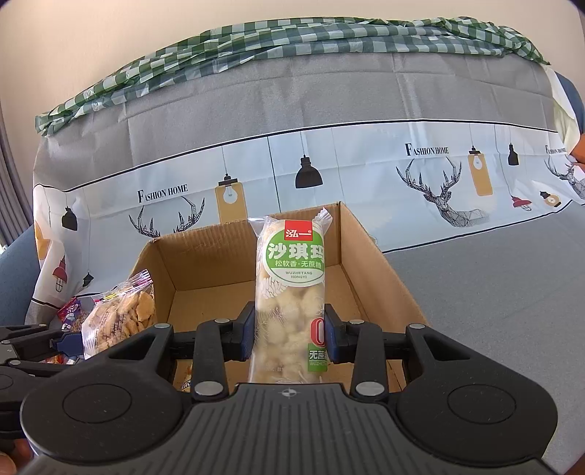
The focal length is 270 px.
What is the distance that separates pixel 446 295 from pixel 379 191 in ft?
0.954

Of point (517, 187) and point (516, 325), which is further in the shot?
point (517, 187)

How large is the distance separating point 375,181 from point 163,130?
1.580ft

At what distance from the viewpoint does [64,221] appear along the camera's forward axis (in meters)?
0.480

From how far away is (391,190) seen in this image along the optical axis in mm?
566

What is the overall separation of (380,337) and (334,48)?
61.3 cm

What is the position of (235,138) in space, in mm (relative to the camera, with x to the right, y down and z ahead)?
(-114, -223, 535)

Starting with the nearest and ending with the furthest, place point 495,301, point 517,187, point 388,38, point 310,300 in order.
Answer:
point 310,300 < point 495,301 < point 388,38 < point 517,187

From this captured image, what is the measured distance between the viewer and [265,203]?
0.564m

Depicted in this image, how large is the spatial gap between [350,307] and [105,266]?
553 mm

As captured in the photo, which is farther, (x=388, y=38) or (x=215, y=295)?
(x=388, y=38)

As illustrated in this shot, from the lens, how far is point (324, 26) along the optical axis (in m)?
0.471

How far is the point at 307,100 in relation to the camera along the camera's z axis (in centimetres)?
52.1

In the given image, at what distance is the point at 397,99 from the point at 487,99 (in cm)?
31.1

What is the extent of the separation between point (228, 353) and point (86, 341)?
11.4cm

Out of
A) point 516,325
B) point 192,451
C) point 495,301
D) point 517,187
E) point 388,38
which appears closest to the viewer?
point 192,451

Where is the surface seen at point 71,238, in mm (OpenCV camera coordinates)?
(-523, -16, 500)

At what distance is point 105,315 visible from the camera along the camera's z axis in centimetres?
15.1

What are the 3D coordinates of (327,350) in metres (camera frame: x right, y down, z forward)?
(0.017, 0.048, 0.118)

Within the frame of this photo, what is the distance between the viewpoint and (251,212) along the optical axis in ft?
1.856

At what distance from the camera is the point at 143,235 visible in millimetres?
564

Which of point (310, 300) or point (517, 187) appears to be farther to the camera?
point (517, 187)

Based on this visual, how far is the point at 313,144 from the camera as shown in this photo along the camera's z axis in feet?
1.784
